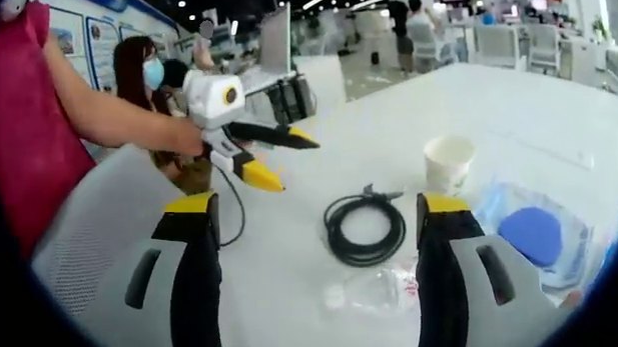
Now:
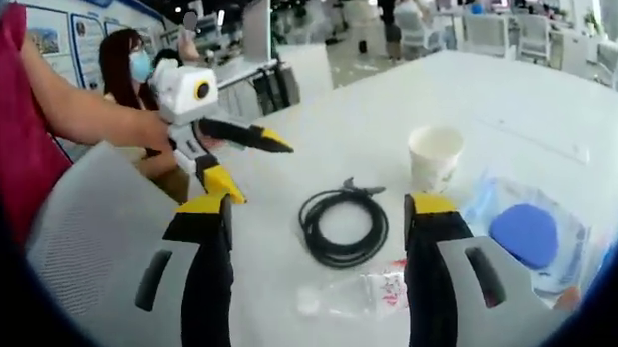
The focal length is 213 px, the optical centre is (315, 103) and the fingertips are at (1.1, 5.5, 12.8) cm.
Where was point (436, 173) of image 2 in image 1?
[449, 179]
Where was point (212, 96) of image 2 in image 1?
[239, 101]
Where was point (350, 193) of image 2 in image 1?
[370, 198]
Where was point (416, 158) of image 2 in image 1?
[431, 165]
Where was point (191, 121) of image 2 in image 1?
[222, 125]
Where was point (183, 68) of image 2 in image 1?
[210, 76]
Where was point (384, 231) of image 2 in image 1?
[402, 233]
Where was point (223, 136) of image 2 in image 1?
[253, 137]
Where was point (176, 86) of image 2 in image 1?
[205, 93]
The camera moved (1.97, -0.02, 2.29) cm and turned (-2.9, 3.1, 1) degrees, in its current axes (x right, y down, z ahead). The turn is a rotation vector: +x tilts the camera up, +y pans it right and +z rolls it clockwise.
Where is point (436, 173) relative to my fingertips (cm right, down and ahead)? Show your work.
Same point in image 1: (449, 179)
Lens distortion: too large to triangulate
Estimated depth ≈ 20.5 cm
Right of the camera ≈ 13.8 cm
Down from the camera ≈ 7.9 cm
Offset = (right, down, depth) - fingertips = (13.8, 7.9, 20.5) - (1.1, 5.5, 12.8) = (12.7, 2.4, 7.7) cm
Would closing now pinch that exact spot? no
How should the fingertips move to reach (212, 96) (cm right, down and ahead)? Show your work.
Same point in image 1: (239, 101)
Lens distortion: too large to triangulate
Estimated depth ≈ 25.4 cm
Right of the camera ≈ -13.3 cm
Down from the camera ≈ -1.0 cm
Offset = (right, down, depth) - fingertips = (-13.3, -1.0, 25.4) - (1.1, 5.5, 12.8) = (-14.4, -6.5, 12.6) cm
Would closing now pinch that exact spot? no
